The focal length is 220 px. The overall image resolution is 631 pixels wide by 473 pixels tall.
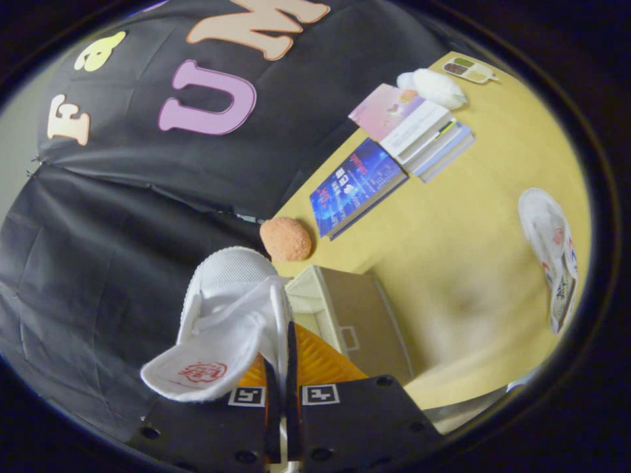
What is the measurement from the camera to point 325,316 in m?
0.458

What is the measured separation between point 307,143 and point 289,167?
0.131 m

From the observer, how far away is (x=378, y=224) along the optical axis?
456 mm

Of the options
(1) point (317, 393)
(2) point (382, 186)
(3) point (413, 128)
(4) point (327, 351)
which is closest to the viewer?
(1) point (317, 393)

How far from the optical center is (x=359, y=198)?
1.546 ft

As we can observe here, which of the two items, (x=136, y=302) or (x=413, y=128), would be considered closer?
(x=413, y=128)

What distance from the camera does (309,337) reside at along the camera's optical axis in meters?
0.116

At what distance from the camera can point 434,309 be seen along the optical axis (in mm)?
301

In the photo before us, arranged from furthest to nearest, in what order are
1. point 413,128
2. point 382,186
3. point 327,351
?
point 382,186, point 413,128, point 327,351

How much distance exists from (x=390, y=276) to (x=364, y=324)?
0.144 metres

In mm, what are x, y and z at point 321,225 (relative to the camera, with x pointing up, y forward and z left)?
(32, 545, -16)

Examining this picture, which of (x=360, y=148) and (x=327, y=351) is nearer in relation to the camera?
(x=327, y=351)

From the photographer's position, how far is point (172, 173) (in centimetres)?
66.6

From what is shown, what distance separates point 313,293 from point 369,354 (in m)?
0.168

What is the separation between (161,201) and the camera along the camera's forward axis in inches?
27.31

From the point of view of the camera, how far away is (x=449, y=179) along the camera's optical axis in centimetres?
34.3

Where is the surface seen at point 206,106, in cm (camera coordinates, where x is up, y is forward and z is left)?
(48.9, 50.1, 32.3)

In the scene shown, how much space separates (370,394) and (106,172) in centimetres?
105.7

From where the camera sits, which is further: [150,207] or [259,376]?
[150,207]

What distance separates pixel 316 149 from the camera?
0.749 m

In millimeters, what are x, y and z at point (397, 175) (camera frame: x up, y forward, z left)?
(143, 409, -174)

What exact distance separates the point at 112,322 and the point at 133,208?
19.76 inches

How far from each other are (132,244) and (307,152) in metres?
0.755
